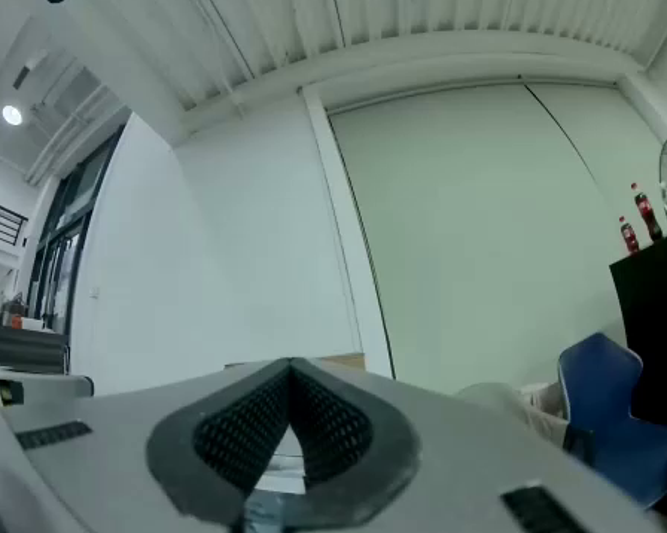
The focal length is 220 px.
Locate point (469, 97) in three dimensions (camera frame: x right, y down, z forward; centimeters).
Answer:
(107.1, -122.6, 134.2)

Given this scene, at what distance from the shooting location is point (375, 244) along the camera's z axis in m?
1.169

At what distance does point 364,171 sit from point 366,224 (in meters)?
0.351

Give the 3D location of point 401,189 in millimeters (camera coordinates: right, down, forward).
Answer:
(390, -426, 1228)

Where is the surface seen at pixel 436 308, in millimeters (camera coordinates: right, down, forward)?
(493, 202, 1045)

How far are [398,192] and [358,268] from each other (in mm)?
579

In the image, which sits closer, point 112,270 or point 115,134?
point 112,270

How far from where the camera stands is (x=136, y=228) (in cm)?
126.0

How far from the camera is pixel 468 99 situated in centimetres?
133.8

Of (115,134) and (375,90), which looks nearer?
(375,90)

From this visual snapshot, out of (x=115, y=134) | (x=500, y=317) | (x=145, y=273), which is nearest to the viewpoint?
(x=500, y=317)

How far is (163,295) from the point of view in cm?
107.0

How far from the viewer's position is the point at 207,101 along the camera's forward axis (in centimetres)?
136.5

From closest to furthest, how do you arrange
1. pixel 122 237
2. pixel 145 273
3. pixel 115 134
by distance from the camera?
pixel 145 273 → pixel 122 237 → pixel 115 134

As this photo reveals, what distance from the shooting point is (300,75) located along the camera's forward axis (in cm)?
127.3

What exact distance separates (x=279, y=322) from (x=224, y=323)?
0.286 m

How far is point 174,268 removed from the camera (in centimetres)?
110.5

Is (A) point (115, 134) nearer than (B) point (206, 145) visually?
No

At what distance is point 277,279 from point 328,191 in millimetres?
498

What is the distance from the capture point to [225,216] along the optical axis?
114.3cm

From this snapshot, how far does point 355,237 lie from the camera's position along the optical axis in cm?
97.0

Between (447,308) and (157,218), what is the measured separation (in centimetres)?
184.3

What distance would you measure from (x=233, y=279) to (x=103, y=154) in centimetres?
412.6
